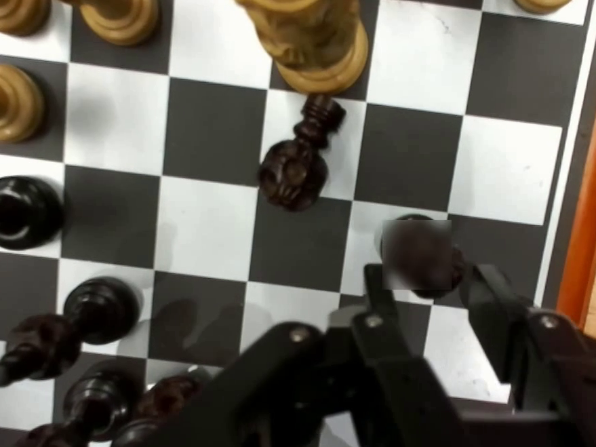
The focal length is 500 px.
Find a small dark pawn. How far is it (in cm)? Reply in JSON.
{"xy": [293, 170], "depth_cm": 18.0}
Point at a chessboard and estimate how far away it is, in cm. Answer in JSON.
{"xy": [462, 138], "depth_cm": 20.1}
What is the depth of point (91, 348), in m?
0.215
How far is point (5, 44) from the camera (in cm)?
19.5
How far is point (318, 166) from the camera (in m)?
0.186
